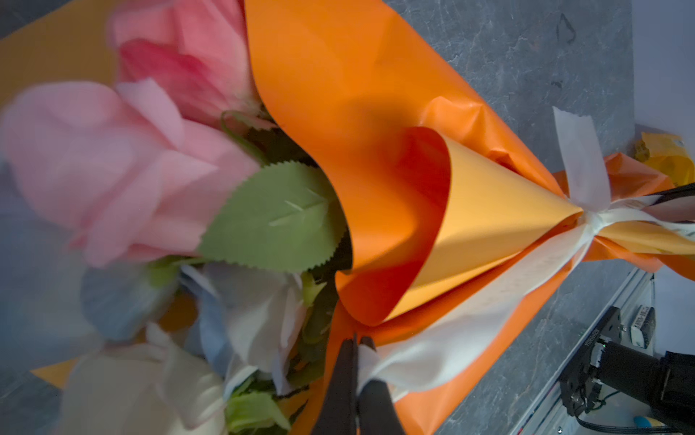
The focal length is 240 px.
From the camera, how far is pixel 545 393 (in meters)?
0.338

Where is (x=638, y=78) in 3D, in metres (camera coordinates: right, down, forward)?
(0.512, -0.227, 0.434)

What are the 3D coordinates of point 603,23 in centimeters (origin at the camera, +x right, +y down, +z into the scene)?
(36.5, -25.8, 35.3)

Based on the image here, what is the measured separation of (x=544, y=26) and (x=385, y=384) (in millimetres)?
391

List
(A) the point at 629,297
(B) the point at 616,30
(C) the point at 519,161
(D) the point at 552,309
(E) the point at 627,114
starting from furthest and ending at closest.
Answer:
(A) the point at 629,297, (E) the point at 627,114, (B) the point at 616,30, (D) the point at 552,309, (C) the point at 519,161

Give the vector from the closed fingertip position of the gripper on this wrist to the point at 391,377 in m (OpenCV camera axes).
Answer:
(0.013, -0.003, -0.017)

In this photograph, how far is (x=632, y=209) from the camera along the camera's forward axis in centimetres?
17.1

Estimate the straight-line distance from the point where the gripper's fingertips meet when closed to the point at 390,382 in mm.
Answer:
22

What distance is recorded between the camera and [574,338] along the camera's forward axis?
0.369 metres

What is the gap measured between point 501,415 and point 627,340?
397mm

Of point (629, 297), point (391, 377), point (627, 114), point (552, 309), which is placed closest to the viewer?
point (391, 377)

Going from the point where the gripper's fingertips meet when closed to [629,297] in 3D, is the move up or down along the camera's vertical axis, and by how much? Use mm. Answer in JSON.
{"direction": "down", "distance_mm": 101}

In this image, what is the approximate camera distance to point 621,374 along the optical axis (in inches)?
14.06

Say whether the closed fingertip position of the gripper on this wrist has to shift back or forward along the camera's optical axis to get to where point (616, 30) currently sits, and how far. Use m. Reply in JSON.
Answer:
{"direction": "forward", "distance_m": 0.284}

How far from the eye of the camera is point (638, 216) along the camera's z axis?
16.3 centimetres

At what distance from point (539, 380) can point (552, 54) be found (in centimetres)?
38.9

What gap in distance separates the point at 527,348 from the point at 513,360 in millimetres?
31

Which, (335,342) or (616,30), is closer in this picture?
(335,342)

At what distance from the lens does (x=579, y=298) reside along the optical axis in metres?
0.369

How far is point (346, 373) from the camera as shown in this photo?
73 millimetres

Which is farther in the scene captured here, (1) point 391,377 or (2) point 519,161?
(2) point 519,161

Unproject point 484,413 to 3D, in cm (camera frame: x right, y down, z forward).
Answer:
(14.8, 20.8, 27.2)

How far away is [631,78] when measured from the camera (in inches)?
16.45

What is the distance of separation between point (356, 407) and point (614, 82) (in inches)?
22.66

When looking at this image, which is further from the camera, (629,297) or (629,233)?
(629,297)

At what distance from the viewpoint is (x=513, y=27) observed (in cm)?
25.6

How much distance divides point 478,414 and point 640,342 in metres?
0.481
